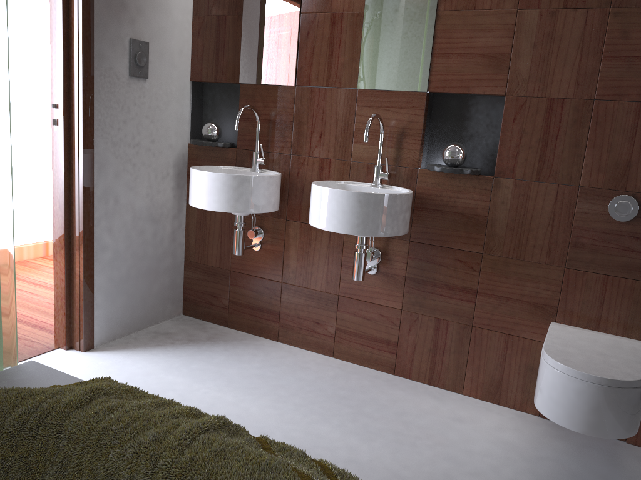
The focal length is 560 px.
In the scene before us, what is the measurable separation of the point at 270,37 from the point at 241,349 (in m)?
1.50

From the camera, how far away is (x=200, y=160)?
2902 mm

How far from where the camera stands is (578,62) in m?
2.03

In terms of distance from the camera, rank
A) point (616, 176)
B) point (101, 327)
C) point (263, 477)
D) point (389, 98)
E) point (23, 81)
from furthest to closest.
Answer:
point (23, 81)
point (101, 327)
point (389, 98)
point (616, 176)
point (263, 477)

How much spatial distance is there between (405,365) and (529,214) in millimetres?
869

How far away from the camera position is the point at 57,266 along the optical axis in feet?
8.14

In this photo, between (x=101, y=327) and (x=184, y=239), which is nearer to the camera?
(x=101, y=327)

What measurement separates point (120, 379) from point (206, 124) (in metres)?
1.29

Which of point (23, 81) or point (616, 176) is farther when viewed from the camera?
point (23, 81)

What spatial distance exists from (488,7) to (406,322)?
4.42 feet

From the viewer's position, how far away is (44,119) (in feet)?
12.8

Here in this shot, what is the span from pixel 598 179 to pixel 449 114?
66 centimetres

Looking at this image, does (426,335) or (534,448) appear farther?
(426,335)

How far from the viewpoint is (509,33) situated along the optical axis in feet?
6.99

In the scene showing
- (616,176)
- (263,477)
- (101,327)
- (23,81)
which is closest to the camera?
(263,477)

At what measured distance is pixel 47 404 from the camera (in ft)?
3.55

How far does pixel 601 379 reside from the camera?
164 centimetres

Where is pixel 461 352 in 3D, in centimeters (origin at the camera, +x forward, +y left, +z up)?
(239, -61, -49)

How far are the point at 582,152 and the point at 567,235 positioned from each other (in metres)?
0.32

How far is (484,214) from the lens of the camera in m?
2.27

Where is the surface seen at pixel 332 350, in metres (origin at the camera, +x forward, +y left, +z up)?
(2.69, -0.06, -0.54)

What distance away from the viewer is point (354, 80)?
96.3 inches

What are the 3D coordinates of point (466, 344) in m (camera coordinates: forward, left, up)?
(2.38, -0.63, -0.45)
